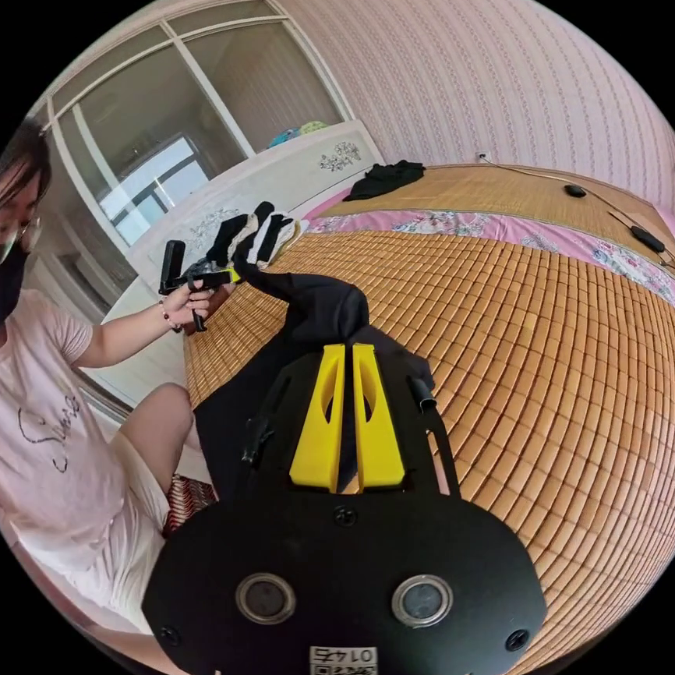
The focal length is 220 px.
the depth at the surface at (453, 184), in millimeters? 790 mm
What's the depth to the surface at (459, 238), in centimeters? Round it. 50 cm
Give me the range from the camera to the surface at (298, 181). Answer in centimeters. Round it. 117 cm
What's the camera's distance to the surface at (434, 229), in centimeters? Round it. 58 cm
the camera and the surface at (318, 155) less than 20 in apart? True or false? false
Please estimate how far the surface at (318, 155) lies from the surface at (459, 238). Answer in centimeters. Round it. 123 cm
